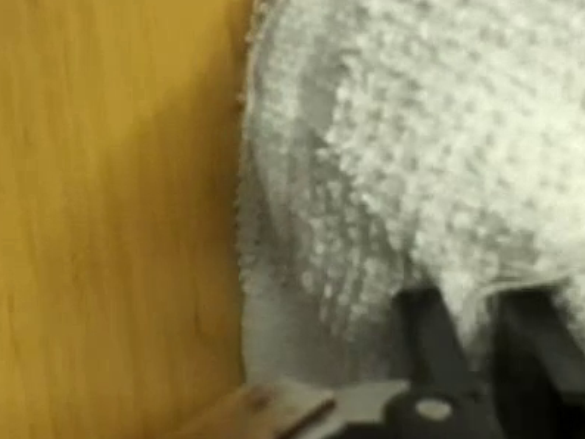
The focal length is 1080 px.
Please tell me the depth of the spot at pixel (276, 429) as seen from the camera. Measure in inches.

Approximately 4.7 in.

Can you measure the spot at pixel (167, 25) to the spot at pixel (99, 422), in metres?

Approximately 0.106 m.

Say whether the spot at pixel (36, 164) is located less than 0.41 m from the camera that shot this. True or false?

True.

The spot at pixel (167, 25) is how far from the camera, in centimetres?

Approximately 27.2 cm.

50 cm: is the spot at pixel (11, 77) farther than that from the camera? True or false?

False.

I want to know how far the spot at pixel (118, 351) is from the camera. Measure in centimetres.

Approximately 28.6 cm.

